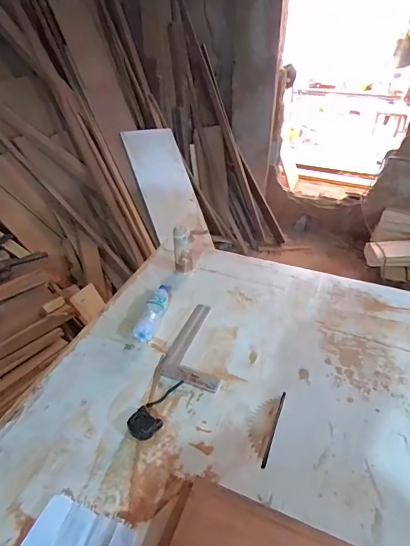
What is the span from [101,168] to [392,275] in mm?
1995

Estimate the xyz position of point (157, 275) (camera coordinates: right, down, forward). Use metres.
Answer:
(-0.177, 0.009, 1.340)

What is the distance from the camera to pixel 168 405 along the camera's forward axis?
0.928 meters

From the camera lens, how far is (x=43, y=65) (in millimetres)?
2089

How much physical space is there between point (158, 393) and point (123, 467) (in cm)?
19.9

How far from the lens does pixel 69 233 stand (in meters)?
2.107

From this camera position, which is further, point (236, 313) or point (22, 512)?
point (236, 313)

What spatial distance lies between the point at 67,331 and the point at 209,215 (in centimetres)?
150.0

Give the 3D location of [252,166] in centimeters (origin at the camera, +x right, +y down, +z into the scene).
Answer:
(35.9, -80.4, 272.3)

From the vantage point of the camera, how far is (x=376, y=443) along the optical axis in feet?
2.750

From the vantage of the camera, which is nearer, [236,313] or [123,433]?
[123,433]

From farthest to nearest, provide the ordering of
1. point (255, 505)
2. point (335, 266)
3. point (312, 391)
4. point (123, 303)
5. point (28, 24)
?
point (335, 266), point (28, 24), point (123, 303), point (312, 391), point (255, 505)

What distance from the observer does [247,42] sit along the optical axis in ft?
7.557

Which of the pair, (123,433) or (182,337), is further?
(182,337)

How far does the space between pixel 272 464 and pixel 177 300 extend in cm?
59.3

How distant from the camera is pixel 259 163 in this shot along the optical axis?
2.722 metres

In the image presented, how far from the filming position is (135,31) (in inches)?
91.04

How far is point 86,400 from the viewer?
3.074 ft

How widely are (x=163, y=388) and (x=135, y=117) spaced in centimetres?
198.7

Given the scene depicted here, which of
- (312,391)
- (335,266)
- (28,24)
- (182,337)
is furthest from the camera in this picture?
(335,266)

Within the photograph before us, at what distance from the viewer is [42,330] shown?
164.1 cm

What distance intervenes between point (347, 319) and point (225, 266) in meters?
0.491

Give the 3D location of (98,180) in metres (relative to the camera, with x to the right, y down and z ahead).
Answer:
(-0.686, -0.595, 2.311)
